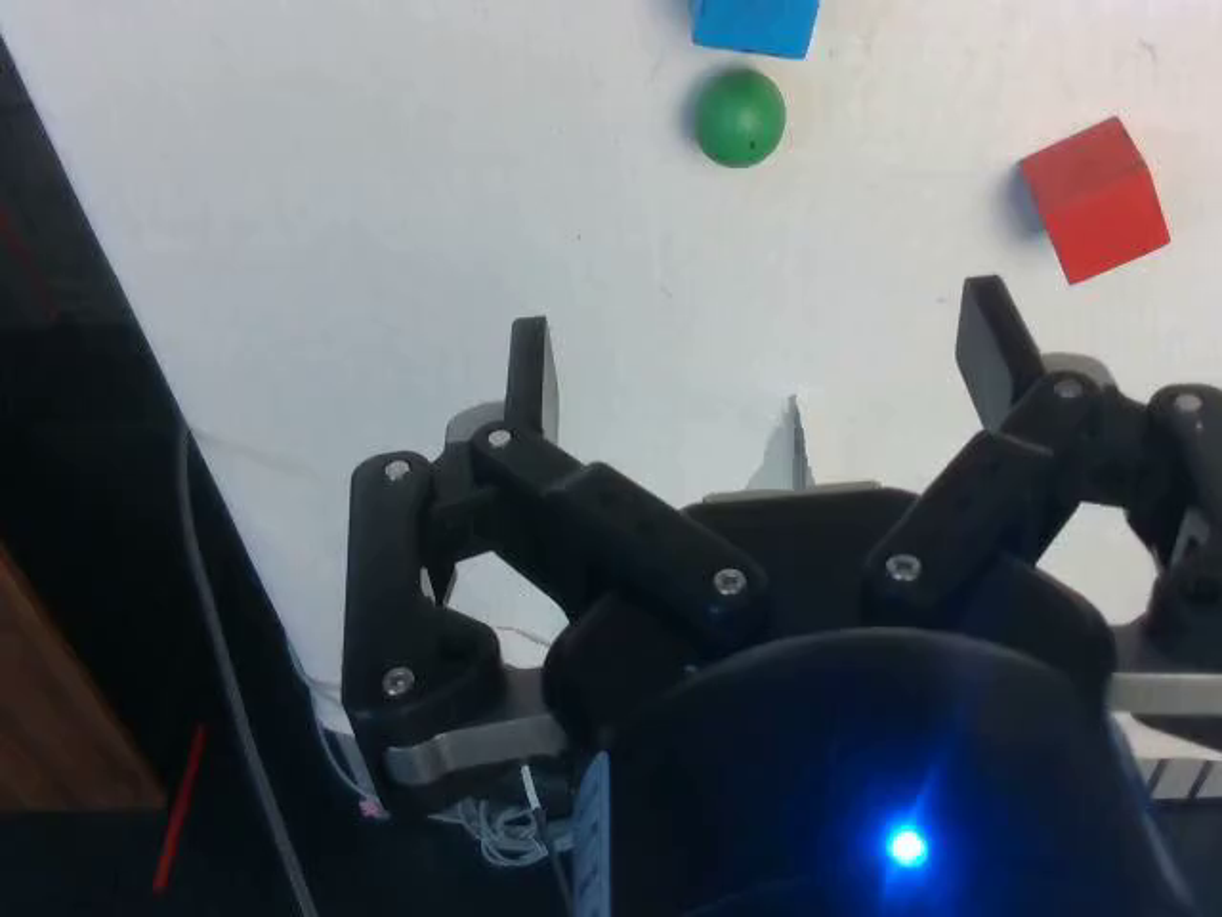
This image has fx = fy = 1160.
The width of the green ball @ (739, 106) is four centimetres.
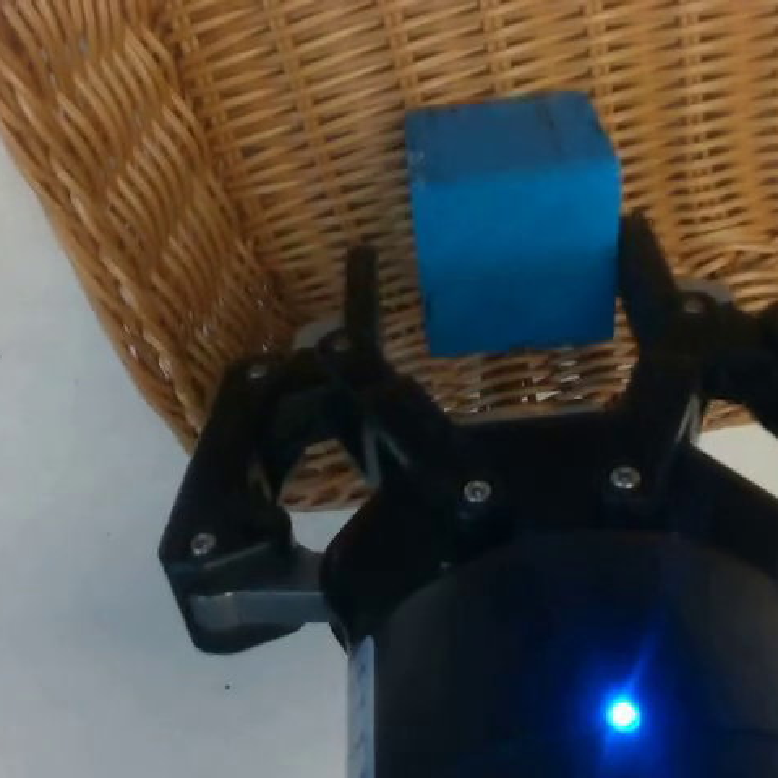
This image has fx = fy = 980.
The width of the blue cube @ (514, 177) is five centimetres.
